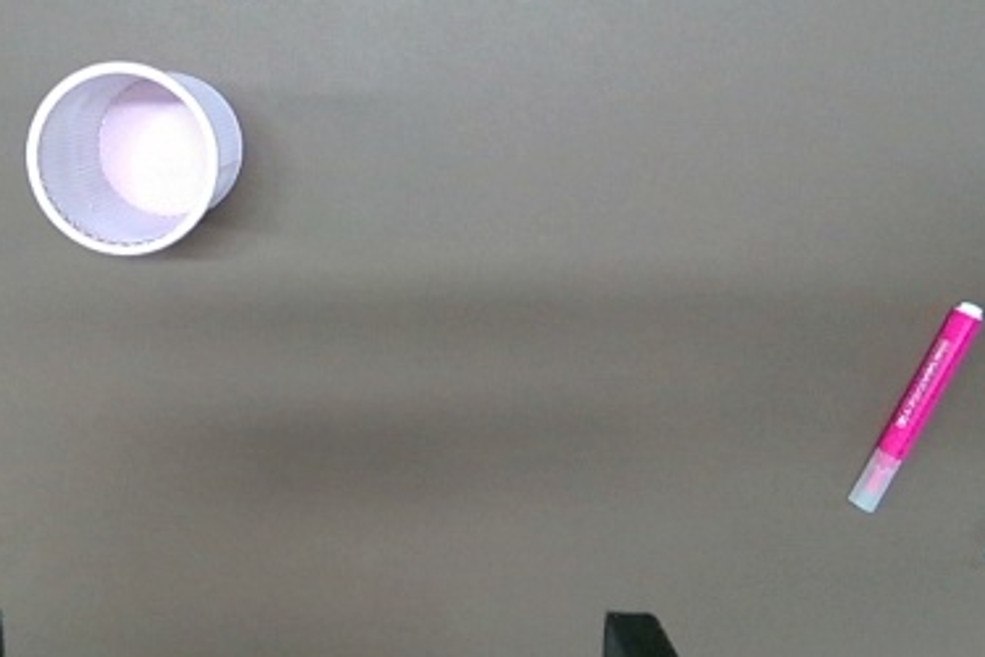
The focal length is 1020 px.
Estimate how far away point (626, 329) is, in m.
0.58
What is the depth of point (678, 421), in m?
0.59
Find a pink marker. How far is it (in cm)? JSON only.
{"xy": [960, 324], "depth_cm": 56.6}
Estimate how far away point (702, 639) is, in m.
0.61
